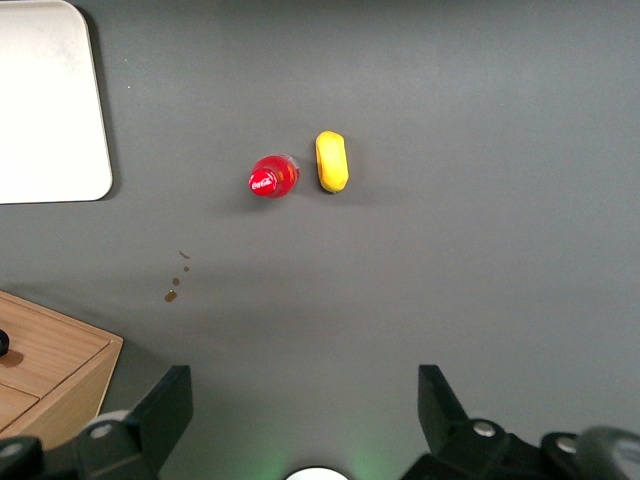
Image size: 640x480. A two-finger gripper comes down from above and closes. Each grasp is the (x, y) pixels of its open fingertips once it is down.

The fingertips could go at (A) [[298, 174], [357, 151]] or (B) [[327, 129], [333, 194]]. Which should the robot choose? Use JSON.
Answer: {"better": "B", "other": "blocked"}

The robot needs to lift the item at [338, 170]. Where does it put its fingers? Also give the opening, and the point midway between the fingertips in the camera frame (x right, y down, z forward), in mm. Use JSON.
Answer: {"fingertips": [[329, 194], [335, 129]], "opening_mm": 90, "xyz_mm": [10, -110, 546]}

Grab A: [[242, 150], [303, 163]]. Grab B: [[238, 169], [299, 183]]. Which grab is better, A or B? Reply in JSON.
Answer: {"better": "B", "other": "slips"}

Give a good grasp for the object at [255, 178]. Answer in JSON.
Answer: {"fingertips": [[259, 155], [284, 201]]}

